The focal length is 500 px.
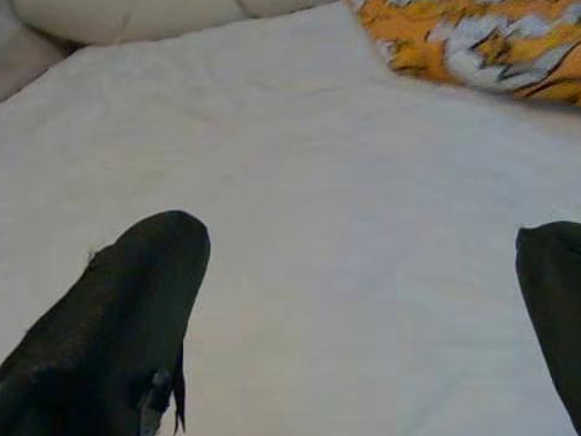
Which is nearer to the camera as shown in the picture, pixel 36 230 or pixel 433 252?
pixel 433 252

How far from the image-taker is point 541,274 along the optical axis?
8.8 cm

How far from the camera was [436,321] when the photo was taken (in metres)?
0.343

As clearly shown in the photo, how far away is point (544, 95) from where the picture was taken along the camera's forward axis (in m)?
0.539

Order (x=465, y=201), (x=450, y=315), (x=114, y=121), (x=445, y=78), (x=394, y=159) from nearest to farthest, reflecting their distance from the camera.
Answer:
(x=450, y=315) < (x=465, y=201) < (x=394, y=159) < (x=445, y=78) < (x=114, y=121)

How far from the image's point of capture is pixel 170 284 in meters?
0.084

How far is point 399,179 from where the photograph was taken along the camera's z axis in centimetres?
49.7

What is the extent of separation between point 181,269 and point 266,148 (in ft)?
1.735

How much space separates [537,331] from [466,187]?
0.399 m

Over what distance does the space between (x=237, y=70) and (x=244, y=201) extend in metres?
0.437

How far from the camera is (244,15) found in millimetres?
1183

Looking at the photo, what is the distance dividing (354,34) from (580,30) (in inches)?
15.33

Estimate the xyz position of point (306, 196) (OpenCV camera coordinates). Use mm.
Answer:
(16, -22, 505)

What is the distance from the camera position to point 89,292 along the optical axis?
7.1cm

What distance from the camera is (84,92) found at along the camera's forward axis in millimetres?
930

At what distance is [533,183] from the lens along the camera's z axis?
0.446 m

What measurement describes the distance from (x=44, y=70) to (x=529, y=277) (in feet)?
4.121

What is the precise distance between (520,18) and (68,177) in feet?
2.441

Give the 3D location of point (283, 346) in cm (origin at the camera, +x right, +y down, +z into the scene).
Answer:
(-0.5, 9.2, 35.4)

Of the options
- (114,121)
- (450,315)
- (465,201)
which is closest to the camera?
(450,315)

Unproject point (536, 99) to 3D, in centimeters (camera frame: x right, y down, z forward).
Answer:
(29.8, -14.3, 57.2)

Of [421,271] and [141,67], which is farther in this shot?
[141,67]

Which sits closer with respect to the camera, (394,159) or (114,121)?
(394,159)
